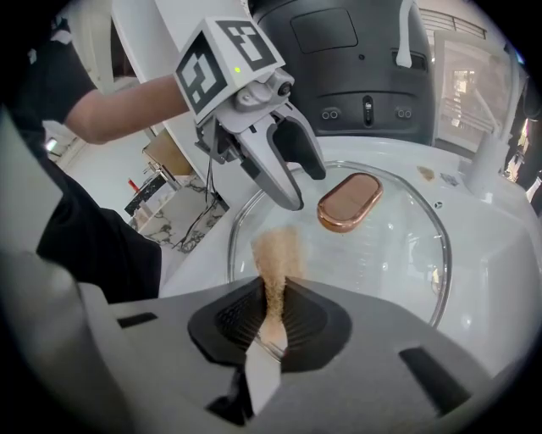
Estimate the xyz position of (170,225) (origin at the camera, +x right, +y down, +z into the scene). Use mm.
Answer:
(-389, 50, 405)

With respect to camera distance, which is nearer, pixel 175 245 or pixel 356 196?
pixel 356 196

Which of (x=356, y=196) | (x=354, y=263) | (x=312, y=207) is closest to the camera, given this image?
(x=356, y=196)

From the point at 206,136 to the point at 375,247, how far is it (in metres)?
0.27

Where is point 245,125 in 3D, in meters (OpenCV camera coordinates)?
(-0.025, -0.077, 0.098)

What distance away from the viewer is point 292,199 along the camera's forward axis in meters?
0.13

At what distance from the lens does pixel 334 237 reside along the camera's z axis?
0.19m

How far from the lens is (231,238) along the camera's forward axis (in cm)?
18.3

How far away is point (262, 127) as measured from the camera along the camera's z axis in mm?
110

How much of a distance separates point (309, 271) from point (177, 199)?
1.640 feet

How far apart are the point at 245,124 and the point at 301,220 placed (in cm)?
17.9

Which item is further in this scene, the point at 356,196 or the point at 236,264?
the point at 236,264

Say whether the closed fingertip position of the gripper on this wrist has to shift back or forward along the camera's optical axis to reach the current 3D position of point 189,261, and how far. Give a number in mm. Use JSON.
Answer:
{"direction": "forward", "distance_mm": 67}

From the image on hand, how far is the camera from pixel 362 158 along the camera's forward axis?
0.756 feet

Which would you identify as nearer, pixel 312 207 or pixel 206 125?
pixel 206 125

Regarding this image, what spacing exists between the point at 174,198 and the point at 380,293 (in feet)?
1.97

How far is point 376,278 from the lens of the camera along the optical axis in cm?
13.1

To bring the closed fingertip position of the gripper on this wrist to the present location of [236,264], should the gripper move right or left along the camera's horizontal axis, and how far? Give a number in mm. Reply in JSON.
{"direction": "left", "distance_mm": 45}

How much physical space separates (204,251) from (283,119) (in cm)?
21.4

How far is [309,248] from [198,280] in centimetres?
17.3

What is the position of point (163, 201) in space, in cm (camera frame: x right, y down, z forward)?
(-45.9, -4.8, 43.1)

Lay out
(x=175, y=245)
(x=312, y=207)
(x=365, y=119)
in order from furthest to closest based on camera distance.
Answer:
(x=175, y=245)
(x=365, y=119)
(x=312, y=207)

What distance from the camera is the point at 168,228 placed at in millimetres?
399

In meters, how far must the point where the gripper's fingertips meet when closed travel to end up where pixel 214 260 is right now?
0.10

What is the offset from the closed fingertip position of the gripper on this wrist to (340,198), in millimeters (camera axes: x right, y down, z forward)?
(64, -65, -6)

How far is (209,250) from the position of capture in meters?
0.18

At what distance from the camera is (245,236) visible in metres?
0.20
